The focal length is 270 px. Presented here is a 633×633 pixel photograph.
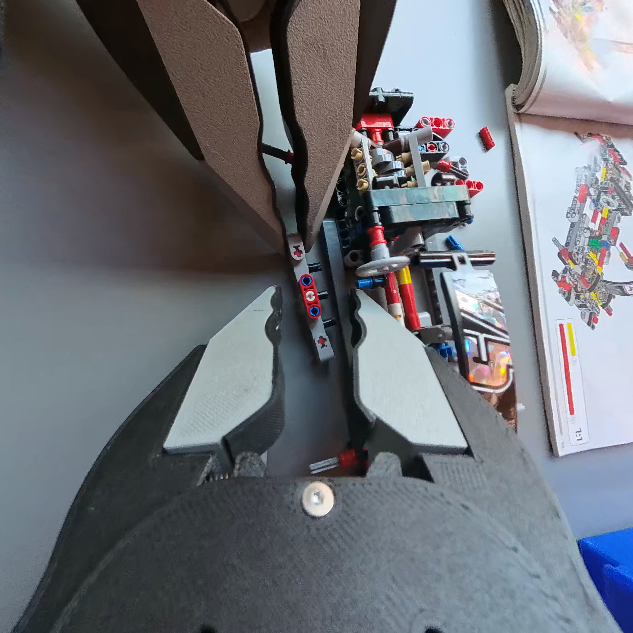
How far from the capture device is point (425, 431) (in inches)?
2.61

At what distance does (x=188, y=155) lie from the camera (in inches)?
5.90

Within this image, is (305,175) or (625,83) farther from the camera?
(625,83)

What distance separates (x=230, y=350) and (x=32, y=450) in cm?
11.8

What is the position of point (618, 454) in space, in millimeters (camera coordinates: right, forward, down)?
(221, 194, 101)

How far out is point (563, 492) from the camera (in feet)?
0.594

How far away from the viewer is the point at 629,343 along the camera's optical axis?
0.665 feet

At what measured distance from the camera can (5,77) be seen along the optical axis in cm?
13.4

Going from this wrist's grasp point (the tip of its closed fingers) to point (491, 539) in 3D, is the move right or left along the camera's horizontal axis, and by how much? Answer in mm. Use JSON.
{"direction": "right", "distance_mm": 30}

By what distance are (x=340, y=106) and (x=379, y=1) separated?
0.028 meters

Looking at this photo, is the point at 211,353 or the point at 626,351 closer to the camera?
the point at 211,353

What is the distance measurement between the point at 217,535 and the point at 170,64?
0.121 metres

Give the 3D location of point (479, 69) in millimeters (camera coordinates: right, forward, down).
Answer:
(123, 201, -187)

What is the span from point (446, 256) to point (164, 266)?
141 mm

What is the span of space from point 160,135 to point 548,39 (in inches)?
10.27

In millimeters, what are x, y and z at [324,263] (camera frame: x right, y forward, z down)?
(5, 160, -32)

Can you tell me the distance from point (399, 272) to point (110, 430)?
6.39 inches

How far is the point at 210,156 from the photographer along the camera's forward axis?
9.9cm

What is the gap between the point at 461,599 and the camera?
3.9 cm

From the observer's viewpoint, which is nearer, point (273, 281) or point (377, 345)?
point (377, 345)

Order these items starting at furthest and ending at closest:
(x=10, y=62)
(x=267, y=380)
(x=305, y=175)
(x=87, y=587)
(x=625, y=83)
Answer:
(x=625, y=83) > (x=10, y=62) > (x=305, y=175) > (x=267, y=380) > (x=87, y=587)

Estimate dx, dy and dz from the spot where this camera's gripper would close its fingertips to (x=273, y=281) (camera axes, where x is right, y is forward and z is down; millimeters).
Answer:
(-24, 1, -6)

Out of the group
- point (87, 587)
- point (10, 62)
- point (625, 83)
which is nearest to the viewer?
point (87, 587)

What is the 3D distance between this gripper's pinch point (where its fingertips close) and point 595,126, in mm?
274

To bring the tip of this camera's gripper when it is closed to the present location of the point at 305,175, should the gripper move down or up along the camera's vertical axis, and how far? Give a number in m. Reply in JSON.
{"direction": "up", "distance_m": 0.046}

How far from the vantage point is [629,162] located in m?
0.220

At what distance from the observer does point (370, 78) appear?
0.097 meters
